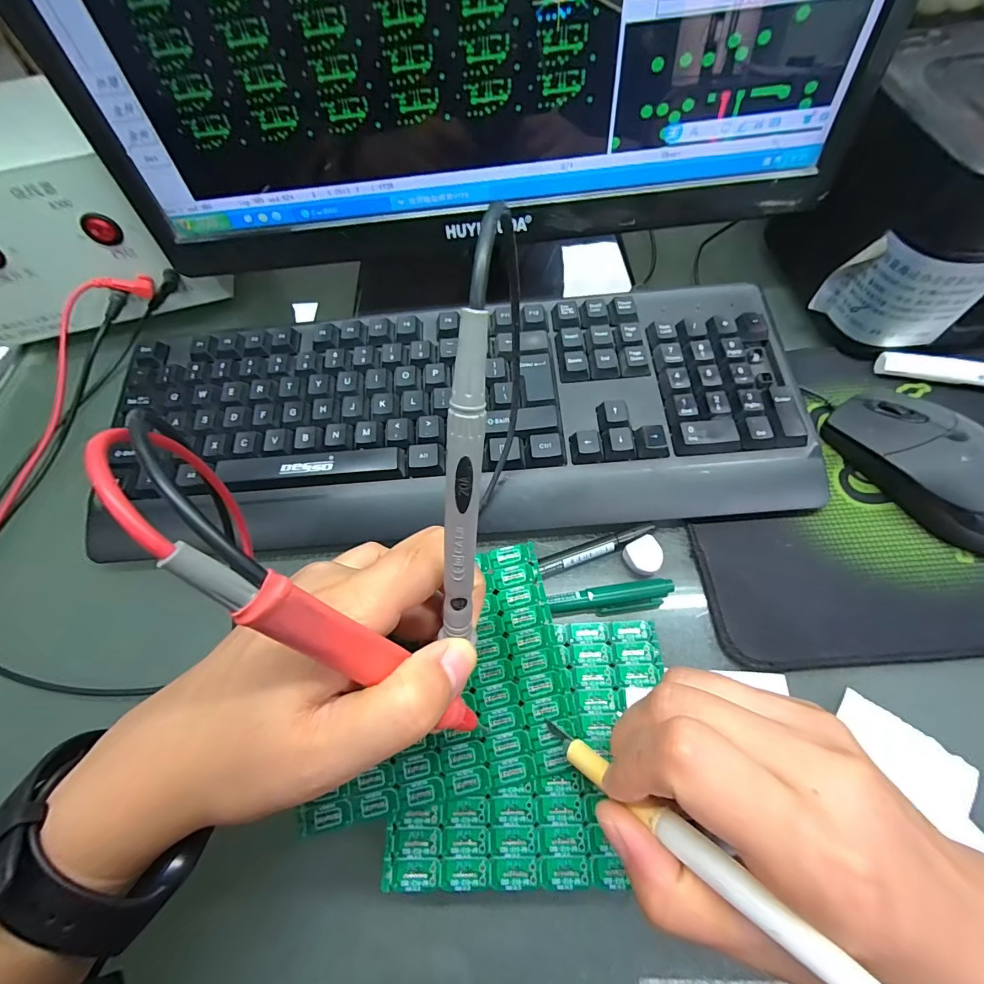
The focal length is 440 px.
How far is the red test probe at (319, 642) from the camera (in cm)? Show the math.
Edge pixels: (167, 556), (476, 717)
Actual span ≈ 10.6 cm
Span in the image = sqrt((476 - 167)^2 + (717 - 556)^2) = 348 px
Depth = focal length * actual span / span in the image = 440 * 10.6 / 348 = 13.4 cm
